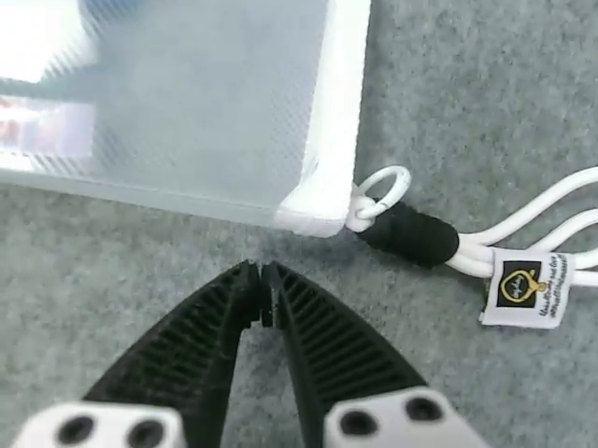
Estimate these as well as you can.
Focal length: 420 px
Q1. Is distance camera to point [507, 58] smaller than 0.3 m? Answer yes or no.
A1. Yes.

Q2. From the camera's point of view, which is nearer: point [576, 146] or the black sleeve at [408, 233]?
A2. The black sleeve at [408, 233].

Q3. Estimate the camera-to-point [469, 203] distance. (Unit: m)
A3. 0.152 m.

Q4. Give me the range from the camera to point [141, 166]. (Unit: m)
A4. 0.131 m.

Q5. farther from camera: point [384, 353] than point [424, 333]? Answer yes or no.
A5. No.

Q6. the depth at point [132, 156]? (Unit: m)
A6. 0.131 m.

